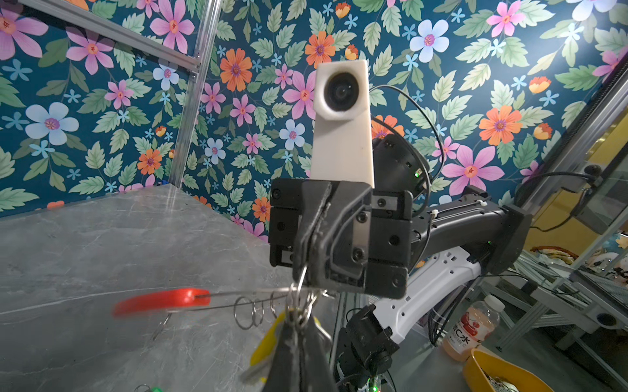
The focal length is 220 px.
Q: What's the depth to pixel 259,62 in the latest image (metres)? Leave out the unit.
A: 0.683
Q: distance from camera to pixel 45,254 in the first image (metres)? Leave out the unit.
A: 0.417
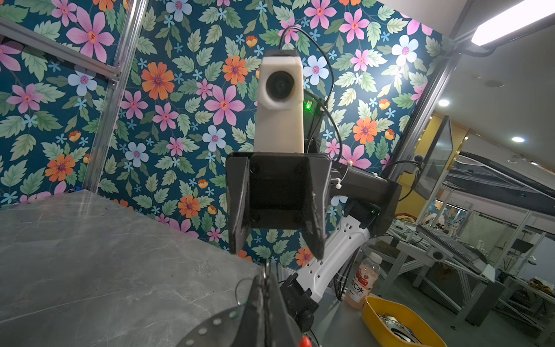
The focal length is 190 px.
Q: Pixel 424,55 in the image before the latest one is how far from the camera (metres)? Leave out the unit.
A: 0.556
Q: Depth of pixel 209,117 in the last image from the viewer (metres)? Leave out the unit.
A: 0.705
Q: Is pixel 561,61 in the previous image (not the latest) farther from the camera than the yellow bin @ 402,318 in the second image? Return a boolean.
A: false
